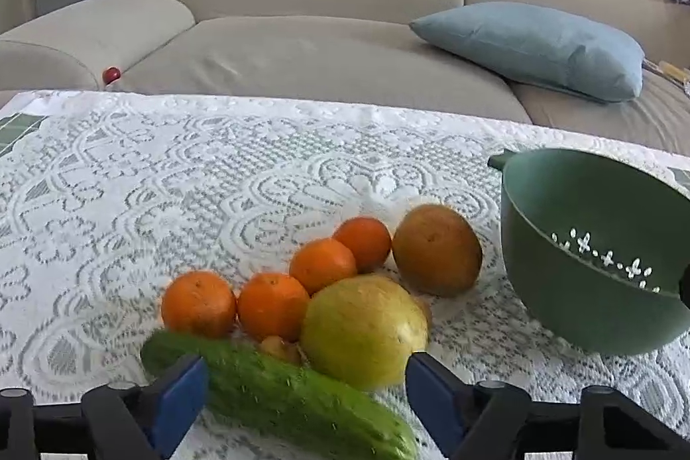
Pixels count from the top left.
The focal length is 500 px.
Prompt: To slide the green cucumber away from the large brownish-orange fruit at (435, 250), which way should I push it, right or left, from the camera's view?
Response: left

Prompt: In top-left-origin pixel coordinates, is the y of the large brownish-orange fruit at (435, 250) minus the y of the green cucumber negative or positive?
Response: negative

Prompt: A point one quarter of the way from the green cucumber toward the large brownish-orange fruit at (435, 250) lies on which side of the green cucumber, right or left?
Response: right

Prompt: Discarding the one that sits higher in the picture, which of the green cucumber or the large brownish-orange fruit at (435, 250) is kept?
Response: the green cucumber

